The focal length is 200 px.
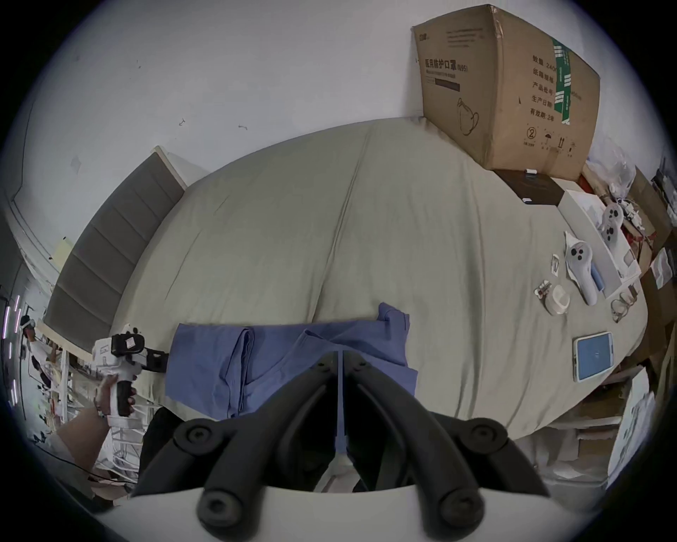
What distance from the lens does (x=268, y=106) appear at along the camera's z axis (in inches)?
28.71

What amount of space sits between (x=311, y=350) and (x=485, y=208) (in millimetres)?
440

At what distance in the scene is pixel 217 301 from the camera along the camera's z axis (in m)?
0.371

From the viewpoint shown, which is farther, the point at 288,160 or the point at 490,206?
the point at 288,160

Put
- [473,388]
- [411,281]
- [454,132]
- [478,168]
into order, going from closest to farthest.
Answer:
[473,388], [411,281], [478,168], [454,132]

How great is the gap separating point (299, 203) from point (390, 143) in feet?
1.331

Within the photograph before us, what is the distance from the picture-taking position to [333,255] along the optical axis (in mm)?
363

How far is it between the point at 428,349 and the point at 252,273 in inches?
13.68

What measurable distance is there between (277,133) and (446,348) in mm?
1138

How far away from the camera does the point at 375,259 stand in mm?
338

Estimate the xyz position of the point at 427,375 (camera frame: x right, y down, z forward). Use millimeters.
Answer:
(115, 134, 220)

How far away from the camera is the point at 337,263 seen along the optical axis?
1.151ft

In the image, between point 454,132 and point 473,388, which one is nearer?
point 473,388

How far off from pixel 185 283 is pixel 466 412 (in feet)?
2.107

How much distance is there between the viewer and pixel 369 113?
2.577 feet

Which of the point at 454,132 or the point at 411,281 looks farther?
the point at 454,132

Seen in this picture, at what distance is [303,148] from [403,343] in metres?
0.817

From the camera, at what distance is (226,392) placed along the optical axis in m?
0.247

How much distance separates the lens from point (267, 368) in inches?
10.41

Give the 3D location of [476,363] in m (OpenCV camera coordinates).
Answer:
(0.183, 0.123, 0.207)

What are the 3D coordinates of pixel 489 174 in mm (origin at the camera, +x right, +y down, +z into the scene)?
(419, -267, 409)

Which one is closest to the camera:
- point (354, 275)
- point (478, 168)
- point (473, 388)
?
point (473, 388)

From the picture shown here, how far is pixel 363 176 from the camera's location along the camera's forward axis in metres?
0.493
